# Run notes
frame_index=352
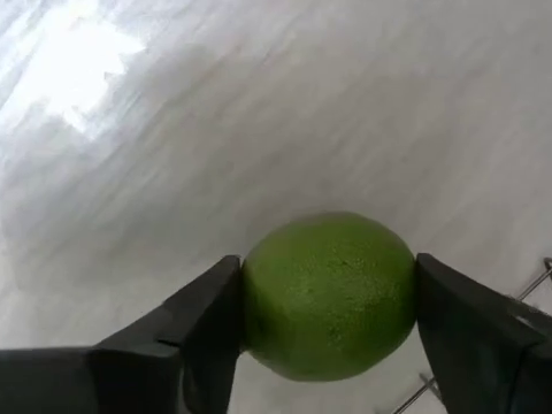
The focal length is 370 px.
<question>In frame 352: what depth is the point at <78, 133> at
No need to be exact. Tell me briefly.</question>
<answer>Approximately 10 cm.</answer>
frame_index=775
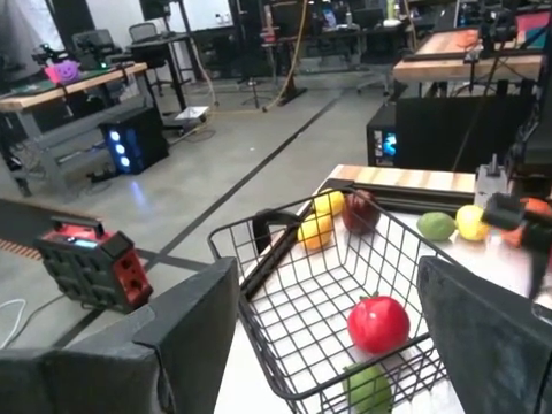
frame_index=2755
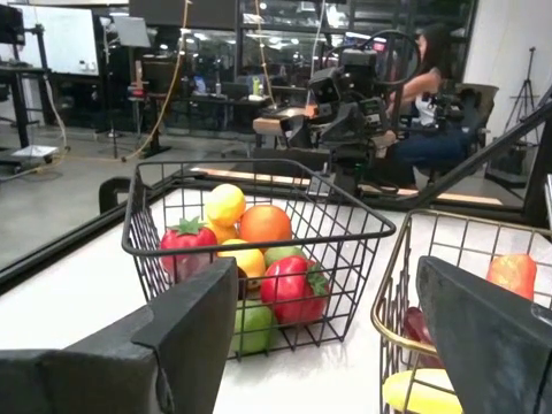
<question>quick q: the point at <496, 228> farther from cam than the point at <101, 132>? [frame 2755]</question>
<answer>No.</answer>
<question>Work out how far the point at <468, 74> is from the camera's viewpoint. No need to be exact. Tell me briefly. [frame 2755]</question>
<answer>About 425 cm from the camera.</answer>
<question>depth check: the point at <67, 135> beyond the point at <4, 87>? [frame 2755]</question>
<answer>Yes.</answer>
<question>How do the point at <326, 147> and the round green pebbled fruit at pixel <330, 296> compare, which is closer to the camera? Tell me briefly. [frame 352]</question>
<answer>The round green pebbled fruit at pixel <330, 296>, by the look of it.</answer>
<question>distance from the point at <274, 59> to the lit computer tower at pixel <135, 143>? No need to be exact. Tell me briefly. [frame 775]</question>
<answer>About 259 cm apart.</answer>
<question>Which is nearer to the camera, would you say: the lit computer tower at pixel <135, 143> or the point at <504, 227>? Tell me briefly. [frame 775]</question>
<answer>The point at <504, 227>.</answer>
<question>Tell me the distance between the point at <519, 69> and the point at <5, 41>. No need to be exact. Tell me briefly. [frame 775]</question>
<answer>Around 446 cm.</answer>
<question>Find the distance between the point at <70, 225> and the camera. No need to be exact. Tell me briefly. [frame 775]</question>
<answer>The point at <70, 225> sits about 189 cm away.</answer>
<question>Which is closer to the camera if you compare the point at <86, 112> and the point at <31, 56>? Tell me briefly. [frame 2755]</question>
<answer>The point at <31, 56>, I think.</answer>
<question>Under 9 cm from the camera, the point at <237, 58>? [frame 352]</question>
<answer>No.</answer>
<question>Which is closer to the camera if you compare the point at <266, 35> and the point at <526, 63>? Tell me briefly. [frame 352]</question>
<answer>I'd say the point at <266, 35>.</answer>
